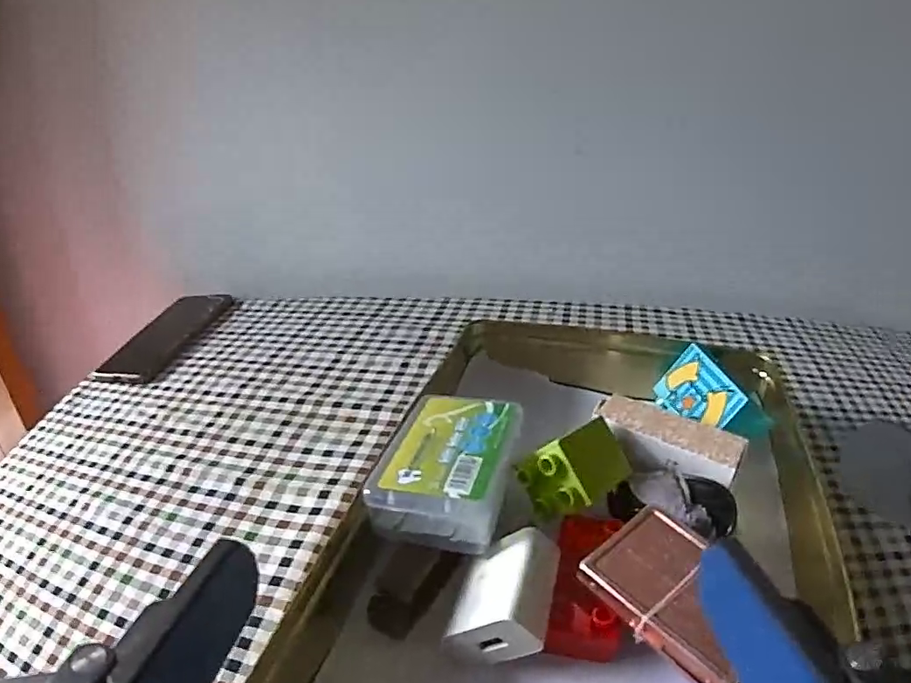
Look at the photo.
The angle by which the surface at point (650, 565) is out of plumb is 79 deg.
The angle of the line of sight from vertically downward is 63 deg.
